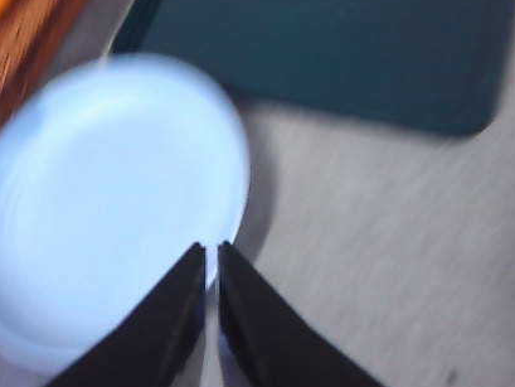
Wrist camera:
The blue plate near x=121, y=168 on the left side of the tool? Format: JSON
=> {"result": true}
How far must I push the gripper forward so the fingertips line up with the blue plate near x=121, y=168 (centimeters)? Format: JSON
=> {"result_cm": 24.3}
